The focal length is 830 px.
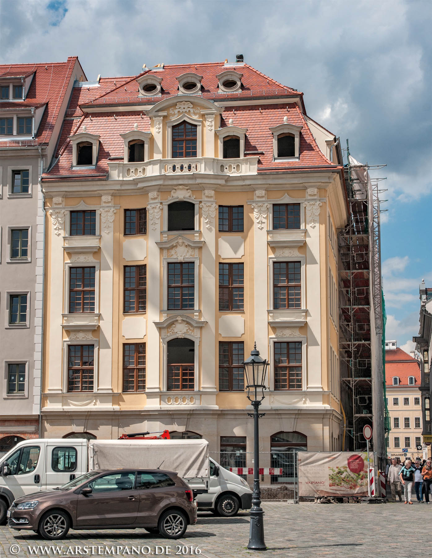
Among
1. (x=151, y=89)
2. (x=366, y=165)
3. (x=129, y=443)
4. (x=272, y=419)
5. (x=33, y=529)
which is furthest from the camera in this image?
(x=366, y=165)

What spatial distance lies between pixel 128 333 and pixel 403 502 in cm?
1454

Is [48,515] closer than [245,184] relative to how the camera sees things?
Yes

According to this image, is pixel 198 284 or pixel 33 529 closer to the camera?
pixel 33 529

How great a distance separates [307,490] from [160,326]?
34.0 ft

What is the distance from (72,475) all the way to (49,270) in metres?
16.9

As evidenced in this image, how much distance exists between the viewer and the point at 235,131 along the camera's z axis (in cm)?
4016

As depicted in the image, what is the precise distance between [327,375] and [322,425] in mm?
2306

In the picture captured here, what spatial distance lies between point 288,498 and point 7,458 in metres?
14.0

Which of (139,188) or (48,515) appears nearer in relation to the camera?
(48,515)

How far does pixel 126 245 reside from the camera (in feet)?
131

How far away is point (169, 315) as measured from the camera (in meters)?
38.8

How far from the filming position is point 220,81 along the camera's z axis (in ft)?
143

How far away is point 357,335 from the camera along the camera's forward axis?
51688mm

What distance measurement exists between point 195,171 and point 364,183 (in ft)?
60.8

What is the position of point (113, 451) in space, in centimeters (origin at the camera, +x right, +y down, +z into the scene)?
(-312, 526, 2519)

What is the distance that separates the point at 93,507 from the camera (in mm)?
19250

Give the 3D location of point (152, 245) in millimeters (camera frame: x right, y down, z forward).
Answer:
(-3029, -1618, 39438)

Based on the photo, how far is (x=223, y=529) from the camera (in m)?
22.3

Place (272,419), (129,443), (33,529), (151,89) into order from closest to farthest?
1. (33,529)
2. (129,443)
3. (272,419)
4. (151,89)

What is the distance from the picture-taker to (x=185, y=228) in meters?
39.7

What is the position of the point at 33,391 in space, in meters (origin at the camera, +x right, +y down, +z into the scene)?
(-8.69, 5.37, 39.47)

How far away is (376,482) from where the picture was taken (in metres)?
33.7
